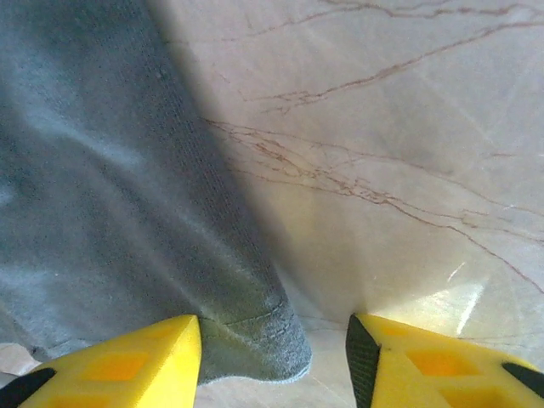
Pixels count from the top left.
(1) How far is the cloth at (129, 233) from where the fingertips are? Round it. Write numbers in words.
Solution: Two inches
